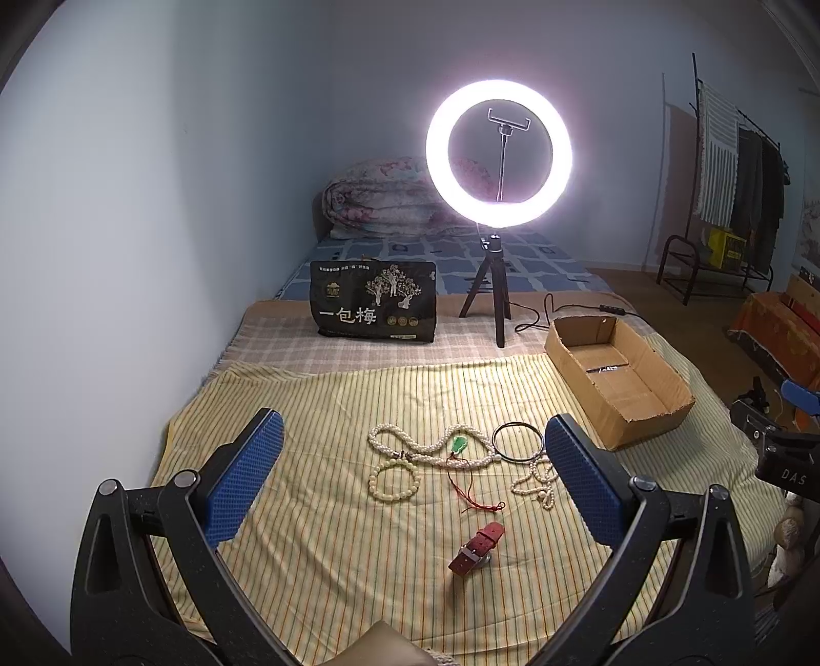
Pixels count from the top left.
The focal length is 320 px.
Prompt: In the photo, compared with the black printed bag at x=357, y=299, is the striped yellow cloth at x=328, y=560 down or up?
Response: down

Prompt: Is the width of the black printed bag at x=357, y=299 too great for fingers that open to 20 centimetres? Answer yes or no.
Response: no

Prompt: The location of the tripod at x=493, y=255: how do I move the striped yellow cloth at x=328, y=560 there, using the camera's left/right, up/down and forward/back? I need it in centimeters.
Response: 23.3 to the right, 36.2 up, 30.9 forward

Prompt: The tripod at x=493, y=255 is the destination. Which way should the black printed bag at x=357, y=299 be pushed: left or right?
Response: right

Prompt: To get to the striped yellow cloth at x=328, y=560, which way along the depth axis does the black printed bag at x=357, y=299 move, closer to the camera or farther from it?
Response: closer

